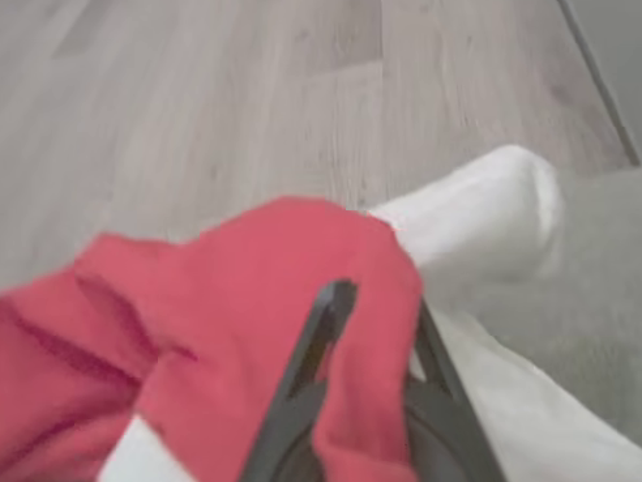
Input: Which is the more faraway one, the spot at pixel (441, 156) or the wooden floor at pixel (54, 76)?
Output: wooden floor at pixel (54, 76)
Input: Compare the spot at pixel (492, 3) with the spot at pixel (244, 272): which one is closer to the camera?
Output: spot at pixel (244, 272)
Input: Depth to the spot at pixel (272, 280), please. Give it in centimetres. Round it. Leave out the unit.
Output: 13
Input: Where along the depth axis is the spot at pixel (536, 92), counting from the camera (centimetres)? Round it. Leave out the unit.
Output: 87
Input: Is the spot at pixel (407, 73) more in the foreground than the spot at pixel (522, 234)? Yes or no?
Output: No
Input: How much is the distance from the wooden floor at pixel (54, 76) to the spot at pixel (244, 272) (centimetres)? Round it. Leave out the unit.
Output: 137
